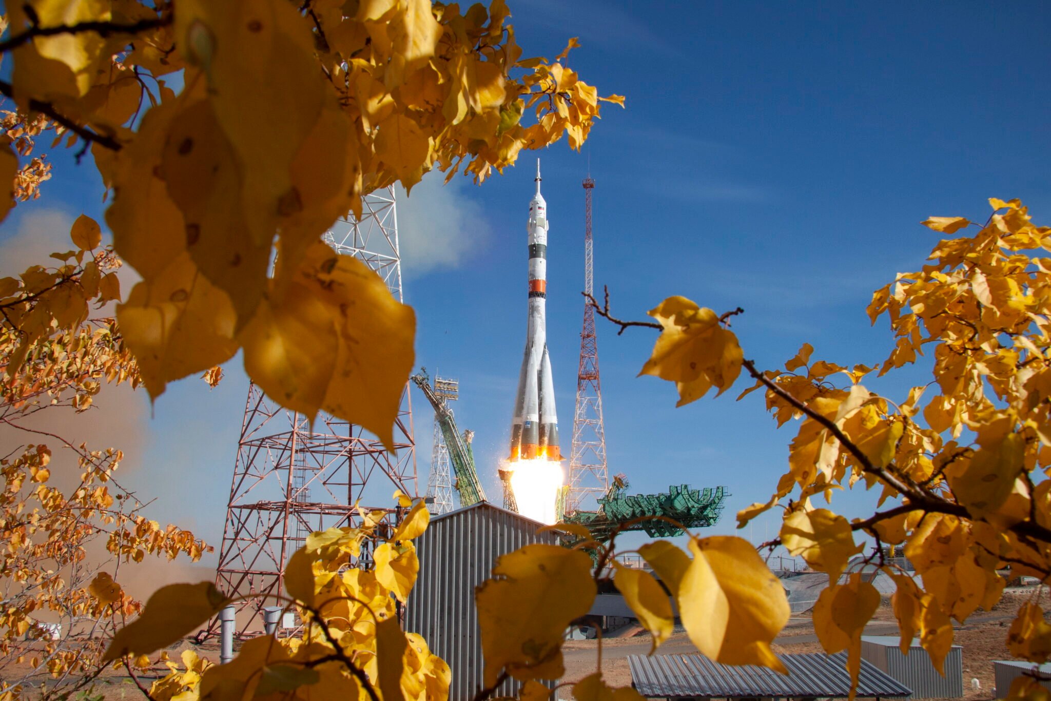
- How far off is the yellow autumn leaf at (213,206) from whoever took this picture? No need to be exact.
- 10 in.
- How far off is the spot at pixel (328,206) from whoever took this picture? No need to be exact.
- 10 in.
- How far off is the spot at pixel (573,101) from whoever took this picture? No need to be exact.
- 12 in.
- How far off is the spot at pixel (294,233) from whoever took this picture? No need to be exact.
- 10 in.
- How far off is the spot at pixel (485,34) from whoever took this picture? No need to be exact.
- 11 in.
